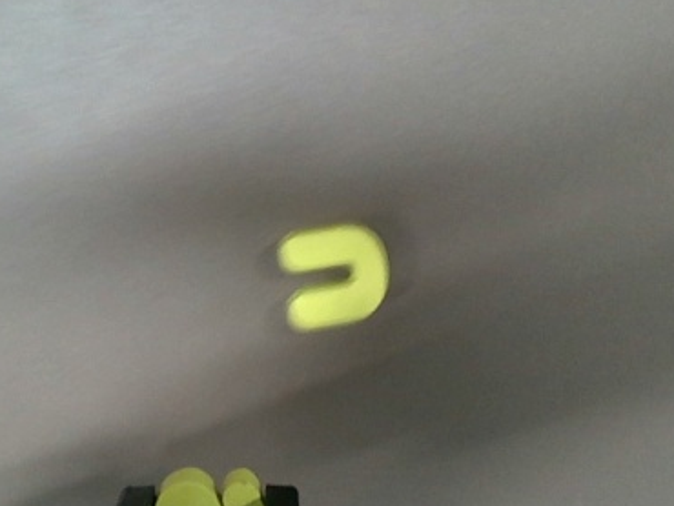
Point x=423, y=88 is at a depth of 173 millimetres.
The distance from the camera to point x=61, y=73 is 158 millimetres.
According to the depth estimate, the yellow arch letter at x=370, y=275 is 174 millimetres from the camera.
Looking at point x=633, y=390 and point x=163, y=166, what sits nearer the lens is point x=163, y=166.
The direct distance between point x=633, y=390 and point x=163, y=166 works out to 138 millimetres.
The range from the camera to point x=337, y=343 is 183 millimetres.
